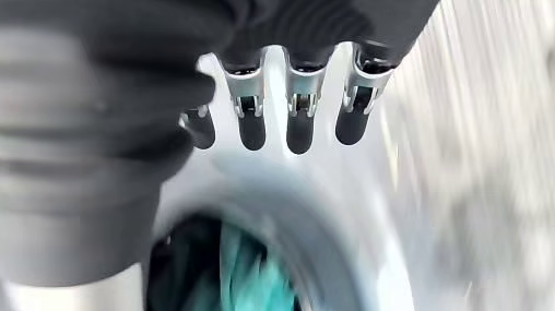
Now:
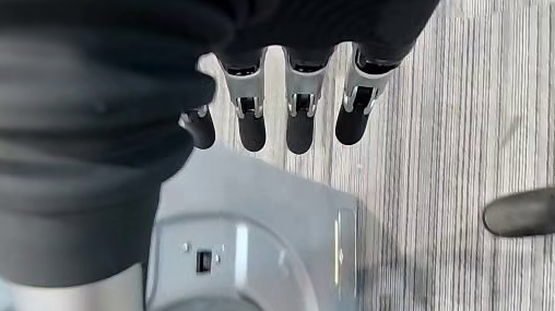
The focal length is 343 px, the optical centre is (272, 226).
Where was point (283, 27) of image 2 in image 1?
on the gripper
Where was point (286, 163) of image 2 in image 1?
hidden
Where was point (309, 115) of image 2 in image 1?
on the gripper
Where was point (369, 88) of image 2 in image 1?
on the gripper
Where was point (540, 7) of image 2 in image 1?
out of view
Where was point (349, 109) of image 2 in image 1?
on the gripper
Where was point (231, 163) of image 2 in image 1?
hidden
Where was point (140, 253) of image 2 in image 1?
on the gripper
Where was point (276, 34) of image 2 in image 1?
on the gripper
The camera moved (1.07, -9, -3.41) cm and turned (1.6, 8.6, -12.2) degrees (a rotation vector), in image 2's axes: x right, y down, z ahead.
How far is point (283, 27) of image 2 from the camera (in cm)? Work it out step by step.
In image 1: it moves with the camera, so can't triangulate
Depth by eye ≈ 7.6 cm
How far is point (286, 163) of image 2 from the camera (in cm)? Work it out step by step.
In image 1: hidden, so can't triangulate
Depth by eye ≈ 65.1 cm
